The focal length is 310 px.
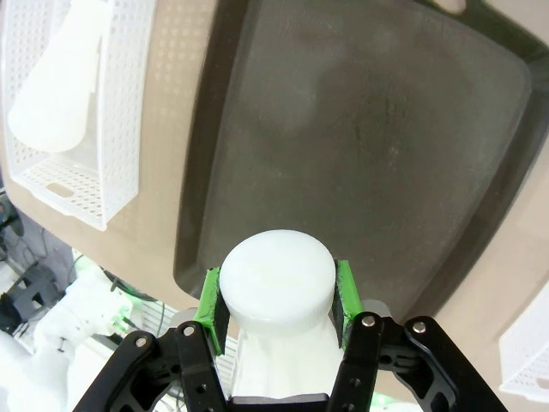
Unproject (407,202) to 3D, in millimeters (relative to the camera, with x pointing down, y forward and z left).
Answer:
(-9, 262, -118)

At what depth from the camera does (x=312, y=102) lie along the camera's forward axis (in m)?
0.247

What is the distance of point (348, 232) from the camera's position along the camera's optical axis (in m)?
0.293

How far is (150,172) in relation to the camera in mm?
333

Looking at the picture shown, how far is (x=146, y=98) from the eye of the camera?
0.290 meters

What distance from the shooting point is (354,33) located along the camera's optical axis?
21.1cm

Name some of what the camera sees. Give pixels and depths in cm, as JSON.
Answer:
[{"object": "flask", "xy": [276, 275], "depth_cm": 13.1}]

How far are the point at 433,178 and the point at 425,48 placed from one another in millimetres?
110

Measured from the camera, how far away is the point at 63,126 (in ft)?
0.862

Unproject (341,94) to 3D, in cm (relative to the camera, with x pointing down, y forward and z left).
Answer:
(-9.6, 23.8, -5.4)

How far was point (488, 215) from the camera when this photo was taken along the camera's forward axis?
0.231m

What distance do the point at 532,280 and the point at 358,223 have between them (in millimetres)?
221

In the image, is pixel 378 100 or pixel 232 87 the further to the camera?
pixel 232 87

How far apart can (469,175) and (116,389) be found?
11.13 inches

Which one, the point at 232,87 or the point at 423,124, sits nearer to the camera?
the point at 423,124

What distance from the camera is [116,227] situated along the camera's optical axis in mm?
395

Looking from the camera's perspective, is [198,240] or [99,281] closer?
[198,240]

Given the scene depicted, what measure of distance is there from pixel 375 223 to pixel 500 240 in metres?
0.135
